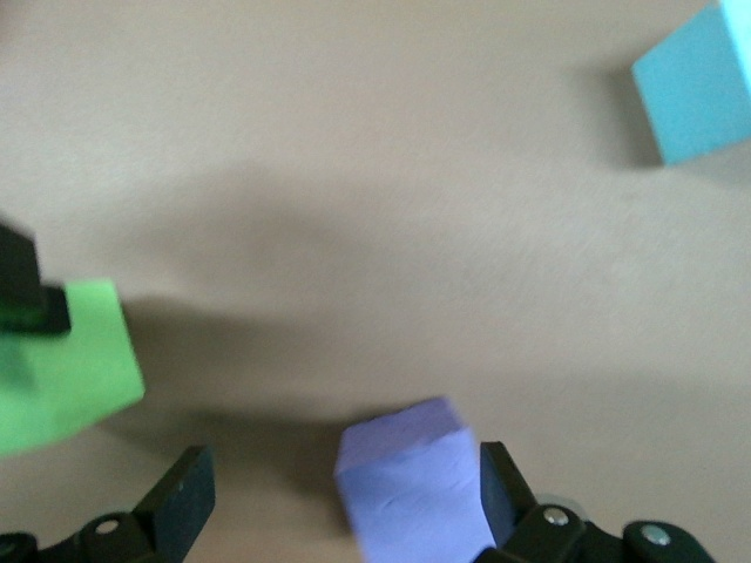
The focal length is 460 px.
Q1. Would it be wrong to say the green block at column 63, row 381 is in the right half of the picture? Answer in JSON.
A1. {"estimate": "yes"}

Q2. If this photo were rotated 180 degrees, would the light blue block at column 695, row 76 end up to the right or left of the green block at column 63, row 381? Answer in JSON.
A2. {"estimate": "left"}

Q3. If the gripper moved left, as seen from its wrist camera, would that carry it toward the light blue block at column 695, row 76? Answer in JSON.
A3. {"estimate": "no"}

